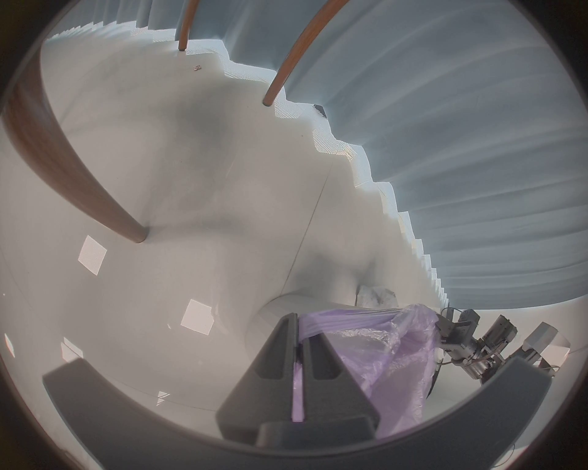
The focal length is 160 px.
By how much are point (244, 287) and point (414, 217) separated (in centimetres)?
78.1

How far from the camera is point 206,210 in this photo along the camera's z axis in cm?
25.7

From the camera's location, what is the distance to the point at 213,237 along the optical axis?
0.850ft

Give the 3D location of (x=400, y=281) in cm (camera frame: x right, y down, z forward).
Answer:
(48.0, 20.9, 61.8)

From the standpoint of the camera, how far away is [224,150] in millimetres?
284

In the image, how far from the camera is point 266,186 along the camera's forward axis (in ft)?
1.068

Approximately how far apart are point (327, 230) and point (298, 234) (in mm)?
93

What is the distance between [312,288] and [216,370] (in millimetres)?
265

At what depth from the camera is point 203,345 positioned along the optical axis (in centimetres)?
22.2

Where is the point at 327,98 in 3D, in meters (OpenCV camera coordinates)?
(0.097, -0.400, 0.366)

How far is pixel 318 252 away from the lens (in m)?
0.378

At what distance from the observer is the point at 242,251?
0.284 metres

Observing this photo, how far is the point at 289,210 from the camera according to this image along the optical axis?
34.9 centimetres

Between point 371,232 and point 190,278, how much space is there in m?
0.539

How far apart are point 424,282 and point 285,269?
975 millimetres

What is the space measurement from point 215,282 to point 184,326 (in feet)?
0.311

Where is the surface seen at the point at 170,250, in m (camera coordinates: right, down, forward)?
(-0.201, 0.025, 0.218)

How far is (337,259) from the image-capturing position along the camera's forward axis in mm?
410

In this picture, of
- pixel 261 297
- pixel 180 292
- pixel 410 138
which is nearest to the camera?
pixel 180 292

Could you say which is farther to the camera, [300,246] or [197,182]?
[300,246]

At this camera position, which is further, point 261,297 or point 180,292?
point 261,297

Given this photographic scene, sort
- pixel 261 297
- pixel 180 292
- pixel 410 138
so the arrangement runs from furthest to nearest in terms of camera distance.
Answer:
pixel 410 138, pixel 261 297, pixel 180 292

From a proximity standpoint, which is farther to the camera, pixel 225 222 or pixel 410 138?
pixel 410 138
